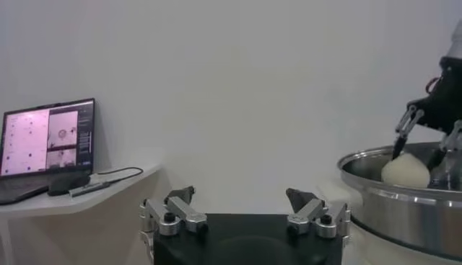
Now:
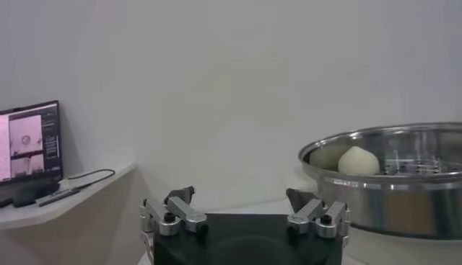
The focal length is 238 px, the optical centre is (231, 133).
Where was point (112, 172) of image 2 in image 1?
[141, 170]
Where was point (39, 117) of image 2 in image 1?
[76, 112]
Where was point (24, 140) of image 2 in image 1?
[61, 134]
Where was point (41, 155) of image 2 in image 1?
[74, 150]
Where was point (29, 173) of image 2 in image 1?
[62, 165]
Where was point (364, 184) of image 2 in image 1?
[415, 198]
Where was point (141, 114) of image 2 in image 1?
[170, 116]
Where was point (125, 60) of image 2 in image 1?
[159, 62]
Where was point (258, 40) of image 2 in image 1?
[291, 48]
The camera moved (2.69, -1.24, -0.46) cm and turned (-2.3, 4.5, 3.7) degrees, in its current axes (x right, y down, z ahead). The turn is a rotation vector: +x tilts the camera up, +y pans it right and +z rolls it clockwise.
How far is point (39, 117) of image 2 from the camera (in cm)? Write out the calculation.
In image 1: (76, 112)
Lens distortion: small
With the camera's turn undone = (76, 112) rotated by (2.3, -4.5, -3.7) degrees = (46, 112)
Shift in x = 46 − 39 = 7 px, too small to triangulate
Estimated depth ≈ 78.2 cm
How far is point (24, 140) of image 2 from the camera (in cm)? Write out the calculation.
In image 1: (61, 134)
Lens distortion: small
With the camera's turn undone = (61, 134) rotated by (2.3, -4.5, -3.7) degrees = (31, 136)
Shift in x = 31 − 24 = 7 px, too small to triangulate
Estimated depth ≈ 77.8 cm
